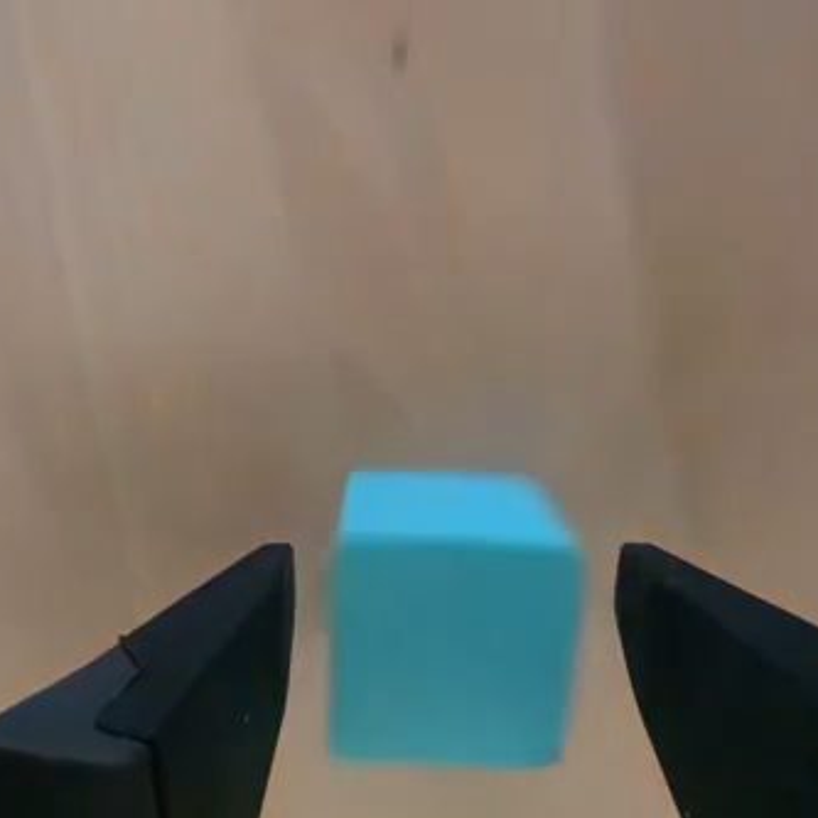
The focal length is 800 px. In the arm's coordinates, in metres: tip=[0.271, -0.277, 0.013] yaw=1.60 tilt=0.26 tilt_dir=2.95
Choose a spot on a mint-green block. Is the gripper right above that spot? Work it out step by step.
Mint-green block: pixel (453, 617)
Where the gripper would land: (449, 588)
Error right in the image ≈ -0.001 m
Error up in the image ≈ 0.000 m
Image right, in the arm's axes = (cos(yaw), sin(yaw)) = (cos(1.60), sin(1.60)) = (-0.029, 1.000)
Image up, in the arm's axes = (-sin(yaw), cos(yaw)) = (-1.000, -0.029)
Move = error right * image right + error up * image up = -0.001 * (-0.029, 1.000) + 0.000 * (-1.000, -0.029) = (0.000, -0.001) m
New position = tip + move = (0.271, -0.277) + (0.000, -0.001) = (0.271, -0.278) m
Length of the move = sqrt(0.000^2 + (-0.001)^2) = 0.001 m
Lined up (within 0.02 m)? 0.001 < 0.02, so yes
